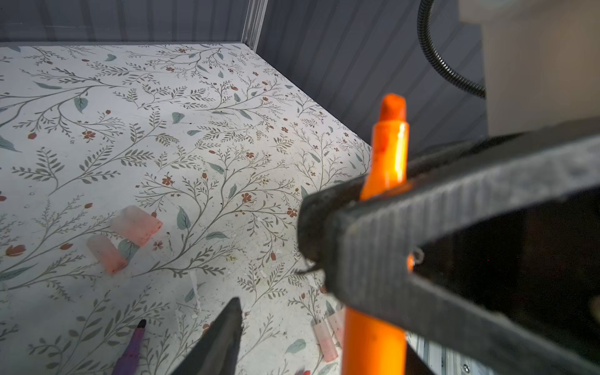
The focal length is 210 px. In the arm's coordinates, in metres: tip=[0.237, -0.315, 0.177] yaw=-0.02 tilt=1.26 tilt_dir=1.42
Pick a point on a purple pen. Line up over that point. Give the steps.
Purple pen: at (128, 362)
Going straight down, the gripper lands at: (233, 362)
Gap right in the image: about -0.084 m
Gap up in the image: about -0.004 m
Image right, in the arm's axes = (cos(yaw), sin(yaw)) = (cos(-0.02), sin(-0.02)) = (1.000, -0.020)
Image up, in the arm's axes = (-sin(yaw), cos(yaw)) = (0.020, 1.000)
Move = gap right * image right + gap up * image up = -0.084 * (1.000, -0.020) + (-0.004) * (0.020, 1.000) = (-0.084, -0.002) m
New position = tip + move = (0.237, -0.315) + (-0.084, -0.002) = (0.153, -0.317) m
Distance to move = sqrt((-0.084)^2 + (-0.002)^2) = 0.084 m
Lined up already (within 0.02 m)? 0.084 >= 0.02, so no
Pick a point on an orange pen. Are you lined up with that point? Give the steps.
Orange pen: at (373, 354)
Going straight down, the gripper lands at: (233, 362)
Gap right in the image: about -0.008 m (measured in the arm's xy plane; from this camera angle, the point appears right of the landing spot)
Gap up in the image: about -0.022 m (measured in the arm's xy plane; from this camera angle, the point appears above the landing spot)
Image right, in the arm's axes = (cos(yaw), sin(yaw)) = (cos(-0.02), sin(-0.02)) = (1.000, -0.020)
Image up, in the arm's axes = (-sin(yaw), cos(yaw)) = (0.020, 1.000)
Move = gap right * image right + gap up * image up = -0.008 * (1.000, -0.020) + (-0.022) * (0.020, 1.000) = (-0.008, -0.022) m
New position = tip + move = (0.237, -0.315) + (-0.008, -0.022) = (0.229, -0.337) m
Distance to move = sqrt((-0.008)^2 + (-0.022)^2) = 0.023 m
Lined up (within 0.02 m)? 0.023 >= 0.02, so no
